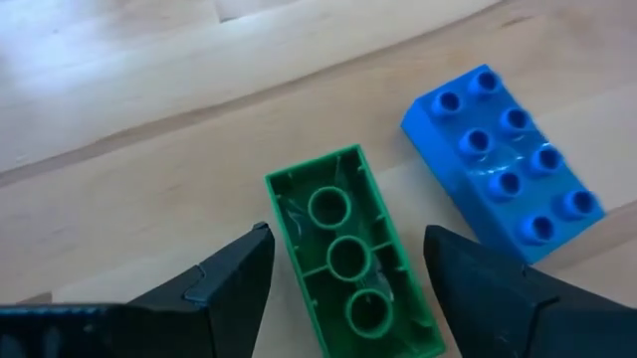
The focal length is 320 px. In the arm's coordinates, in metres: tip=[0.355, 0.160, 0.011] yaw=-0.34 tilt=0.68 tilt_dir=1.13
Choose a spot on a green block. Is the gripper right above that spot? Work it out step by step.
Green block: at (352, 254)
Where the gripper would land: (351, 238)
Error right in the image ≈ -0.002 m
Error up in the image ≈ -0.007 m
Image right, in the arm's axes = (cos(yaw), sin(yaw)) = (cos(-0.34), sin(-0.34)) = (0.943, -0.333)
Image up, in the arm's axes = (-sin(yaw), cos(yaw)) = (0.333, 0.943)
Move = error right × image right + error up × image up = -0.002 × (0.943, -0.333) + (-0.007) × (0.333, 0.943) = (-0.004, -0.006) m
New position = tip + move = (0.355, 0.160) + (-0.004, -0.006) = (0.351, 0.154) m
Distance to move = √((-0.004)² + (-0.006)²) = 0.007 m
Lined up (within 0.02 m)? 0.007 < 0.02, so yes
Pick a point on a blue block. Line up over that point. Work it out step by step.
Blue block: at (503, 164)
Where the gripper would land: (351, 238)
Error right in the image ≈ 0.046 m
Error up in the image ≈ 0.020 m
Image right, in the arm's axes = (cos(yaw), sin(yaw)) = (cos(-0.34), sin(-0.34)) = (0.943, -0.333)
Image up, in the arm's axes = (-sin(yaw), cos(yaw)) = (0.333, 0.943)
Move = error right × image right + error up × image up = 0.046 × (0.943, -0.333) + 0.020 × (0.333, 0.943) = (0.050, 0.004) m
New position = tip + move = (0.355, 0.160) + (0.050, 0.004) = (0.405, 0.164) m
Distance to move = √(0.050² + 0.004²) = 0.050 m
Lined up to begin with (within 0.02 m)? 0.050 ≥ 0.02, so no
